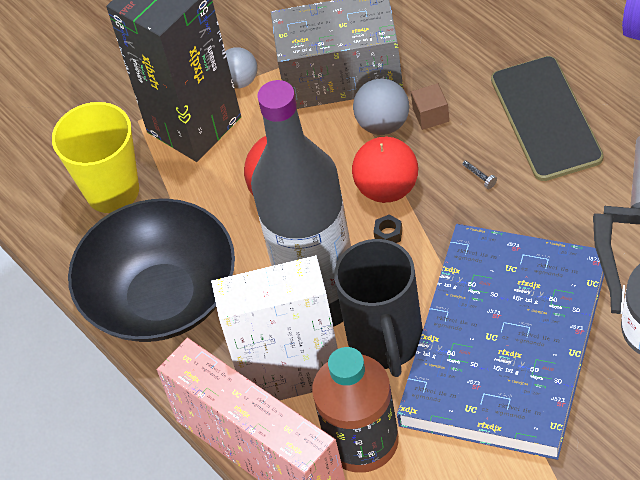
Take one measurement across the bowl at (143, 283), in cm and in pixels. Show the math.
Actual size: about 15.1 cm
Edge pixels: (117, 337), (183, 201)
Apparent size = sqrt((183 - 117)^2 + (337 - 201)^2) = 151 px
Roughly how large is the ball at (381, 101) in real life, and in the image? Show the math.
Actual size: about 5.5 cm
Edge pixels: (381, 79), (381, 134)
Apparent size = 134 - 79 = 55 px
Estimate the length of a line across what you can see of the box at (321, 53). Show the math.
Actual size: about 12.0 cm
Edge pixels: (278, 61), (396, 40)
Apparent size = sqrt((396 - 278)^2 + (61 - 40)^2) = 120 px
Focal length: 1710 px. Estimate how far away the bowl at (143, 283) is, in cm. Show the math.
Depth = focal length * actual size / apparent size = 1710 * 15.1 / 151 = 171.0 cm
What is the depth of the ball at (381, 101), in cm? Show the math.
Depth = focal length * actual size / apparent size = 1710 * 5.5 / 55 = 171.0 cm
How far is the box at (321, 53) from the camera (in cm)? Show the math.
Depth = focal length * actual size / apparent size = 1710 * 12.0 / 120 = 171.0 cm
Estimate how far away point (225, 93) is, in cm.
172.9
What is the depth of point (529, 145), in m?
1.70
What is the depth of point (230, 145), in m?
1.76
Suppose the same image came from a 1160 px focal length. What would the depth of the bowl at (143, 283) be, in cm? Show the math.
Depth = focal length * actual size / apparent size = 1160 * 15.1 / 151 = 116.0 cm
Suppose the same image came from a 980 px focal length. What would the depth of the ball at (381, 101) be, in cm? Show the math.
Depth = focal length * actual size / apparent size = 980 * 5.5 / 55 = 98.0 cm
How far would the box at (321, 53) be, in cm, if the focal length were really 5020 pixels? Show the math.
Depth = focal length * actual size / apparent size = 5020 * 12.0 / 120 = 502.0 cm
